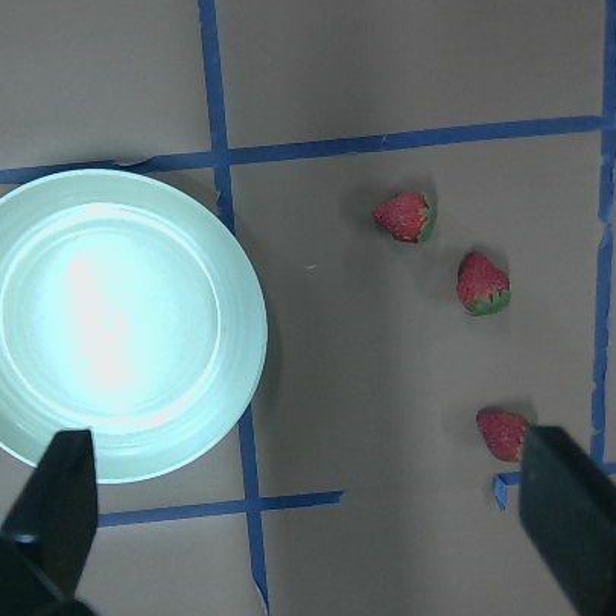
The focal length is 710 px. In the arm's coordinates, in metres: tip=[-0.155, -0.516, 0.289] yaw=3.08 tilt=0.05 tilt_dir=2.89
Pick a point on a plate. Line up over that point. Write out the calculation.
Plate: pixel (102, 311)
Going straight down, the gripper lands at: (259, 235)
Gap right in the image: about -0.099 m
Gap up in the image: about -0.044 m
Image right, in the arm's axes = (cos(yaw), sin(yaw)) = (cos(3.08), sin(3.08)) = (-0.998, 0.062)
Image up, in the arm's axes = (-sin(yaw), cos(yaw)) = (-0.062, -0.998)
Move = gap right * image right + gap up * image up = -0.099 * (-0.998, 0.062) + (-0.044) * (-0.062, -0.998) = (0.102, 0.038) m
Target = tip + move = (-0.155, -0.516) + (0.102, 0.038) = (-0.053, -0.478) m
Length of the move = sqrt(0.102^2 + 0.038^2) = 0.109 m
Lined up before moving (within 0.02 m)? 0.109 >= 0.02, so no
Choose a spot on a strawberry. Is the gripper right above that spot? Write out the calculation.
Strawberry: pixel (406, 216)
Going straight down, the gripper lands at: (259, 235)
Gap right in the image: about 0.086 m
Gap up in the image: about 0.014 m
Image right, in the arm's axes = (cos(yaw), sin(yaw)) = (cos(3.08), sin(3.08)) = (-0.998, 0.062)
Image up, in the arm's axes = (-sin(yaw), cos(yaw)) = (-0.062, -0.998)
Move = gap right * image right + gap up * image up = 0.086 * (-0.998, 0.062) + 0.014 * (-0.062, -0.998) = (-0.087, -0.009) m
Target = tip + move = (-0.155, -0.516) + (-0.087, -0.009) = (-0.242, -0.525) m
Length of the move = sqrt((-0.087)^2 + (-0.009)^2) = 0.087 m
Lined up (within 0.02 m)? 0.087 >= 0.02, so no
